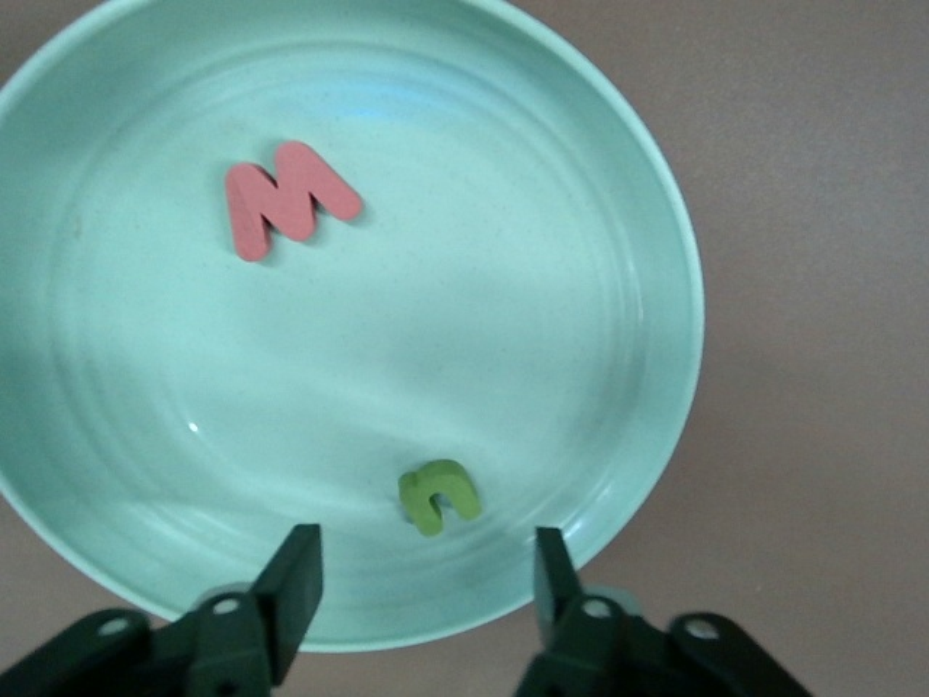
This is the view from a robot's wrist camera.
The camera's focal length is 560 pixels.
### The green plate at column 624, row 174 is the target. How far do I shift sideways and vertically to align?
right 5.3 cm; up 10.8 cm

